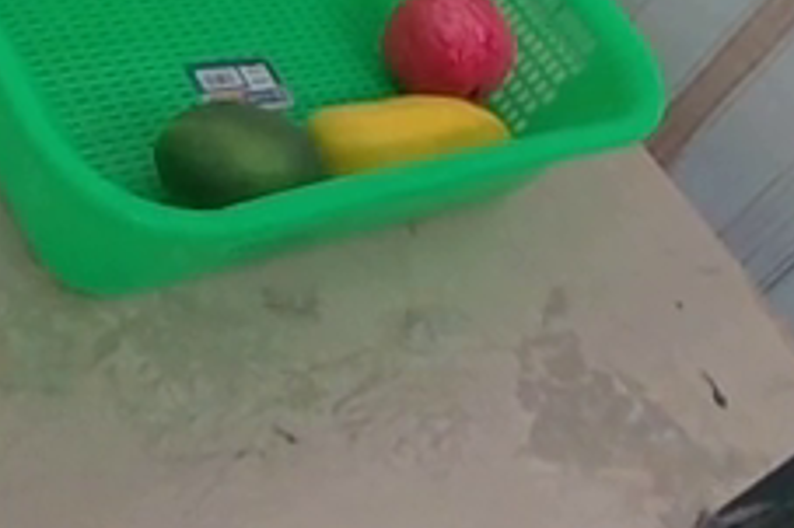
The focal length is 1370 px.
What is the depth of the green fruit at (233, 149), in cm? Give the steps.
True size: about 7.0 cm
Opposite edges: (158, 171), (306, 129)
Size in pixels = sqrt((306 - 158)^2 + (171 - 129)^2) = 154 px
Depth = focal length * true size / size in pixels = 1370 * 7.0 / 154 = 62.3 cm
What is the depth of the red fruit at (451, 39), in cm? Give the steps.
True size: about 7.0 cm
Opposite edges: (387, 32), (516, 47)
Size in pixels = sqrt((516 - 387)^2 + (47 - 32)^2) = 130 px
Depth = focal length * true size / size in pixels = 1370 * 7.0 / 130 = 73.8 cm
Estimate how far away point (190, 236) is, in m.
0.513
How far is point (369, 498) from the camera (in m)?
0.593
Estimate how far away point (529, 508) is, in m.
0.629
